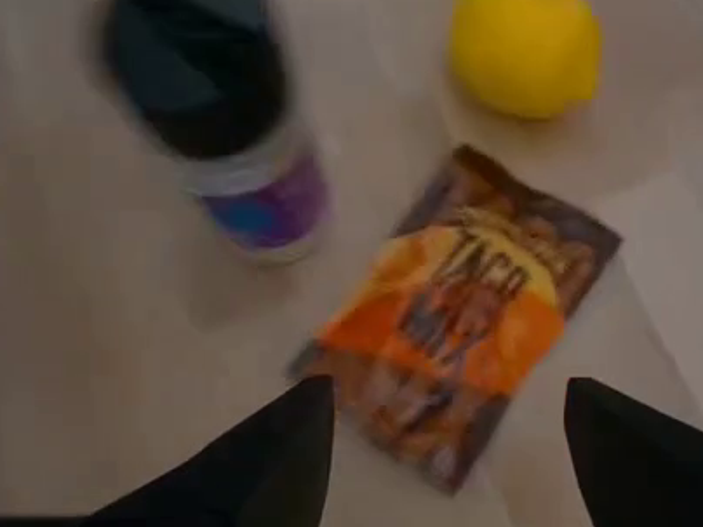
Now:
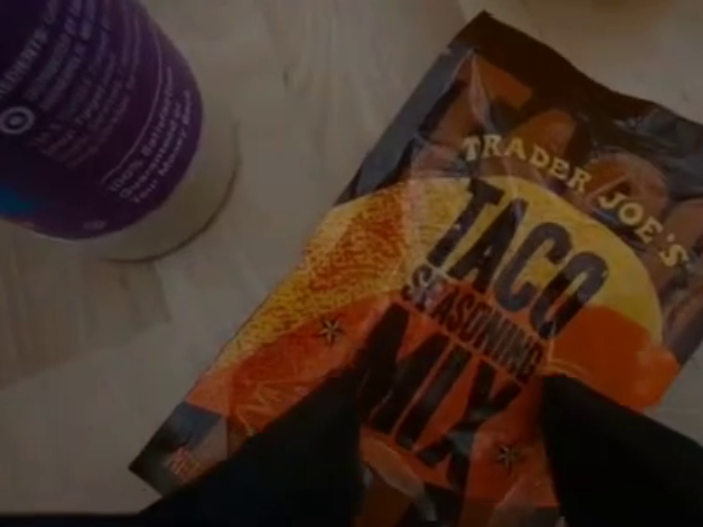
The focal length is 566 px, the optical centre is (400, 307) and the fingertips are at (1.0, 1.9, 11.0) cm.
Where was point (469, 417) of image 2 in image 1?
[463, 344]
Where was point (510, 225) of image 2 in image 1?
[481, 252]
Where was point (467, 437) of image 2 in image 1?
[461, 353]
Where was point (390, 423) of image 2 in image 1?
[423, 346]
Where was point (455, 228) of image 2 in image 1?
[453, 253]
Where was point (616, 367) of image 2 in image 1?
[536, 322]
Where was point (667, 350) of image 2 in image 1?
[559, 314]
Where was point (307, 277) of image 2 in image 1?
[377, 274]
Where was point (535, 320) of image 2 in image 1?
[496, 298]
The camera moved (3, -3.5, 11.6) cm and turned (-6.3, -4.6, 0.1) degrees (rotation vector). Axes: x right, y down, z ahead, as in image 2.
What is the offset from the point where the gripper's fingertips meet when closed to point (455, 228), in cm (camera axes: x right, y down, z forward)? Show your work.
Same point in image 1: (453, 253)
Lens distortion: small
Without the rotation = (453, 253) rotated by (6.3, 4.6, -0.1) degrees = (500, 188)
Disparity in x = 500 - 455 = 45 px
Pixels from centre = 500 - 400 = 100 px
Depth = (focal length * move right - pixels from centre * move ahead) / disparity = (566 * 3 - 100 * 11.6) / 45 = (1698 - 1160) / 45 = 538 / 45 = 12.0 cm
Right of the camera = (x - centre x) * depth / focal length = (455 - 400) * 12.0 / 566 = 1.2 cm
Down from the camera = (y - centre y) * depth / focal length = (228 - 307) * 12.0 / 566 = -1.7 cm
From the fingertips = (right, down, depth) - fingertips = (1.2, -1.7, 12.0) - (1.0, 1.9, 11.0) = (0.2, -3.6, 1.0) cm
Would closing now pinch that exact spot? no
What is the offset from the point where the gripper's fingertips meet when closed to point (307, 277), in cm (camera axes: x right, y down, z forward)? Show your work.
Same point in image 1: (377, 274)
Lens distortion: small
Without the rotation = (377, 274) rotated by (6.3, 4.6, -0.1) degrees = (422, 211)
Disparity in x = 422 - 307 = 115 px
Pixels from centre = 422 - 400 = 22 px
Depth = (focal length * move right - pixels from centre * move ahead) / disparity = (566 * 3 - 22 * 11.6) / 115 = (1698 - 255.2) / 115 = 1442.8 / 115 = 12.5 cm
Right of the camera = (x - centre x) * depth / focal length = (307 - 400) * 12.5 / 566 = -2.1 cm
Down from the camera = (y - centre y) * depth / focal length = (277 - 307) * 12.5 / 566 = -0.7 cm
From the fingertips = (right, down, depth) - fingertips = (-2.1, -0.7, 12.5) - (1.0, 1.9, 11.0) = (-3.1, -2.6, 1.5) cm
Would closing now pinch that exact spot? no
